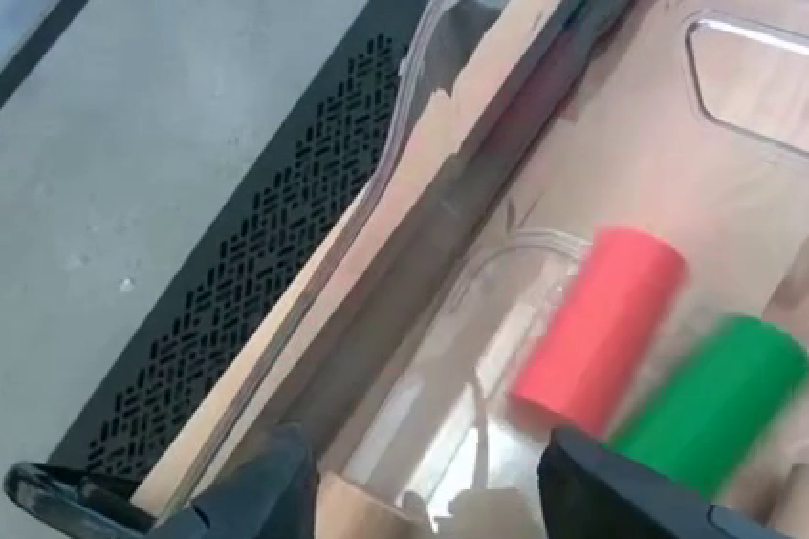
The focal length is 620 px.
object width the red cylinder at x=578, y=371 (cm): 3
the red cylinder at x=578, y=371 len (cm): 7
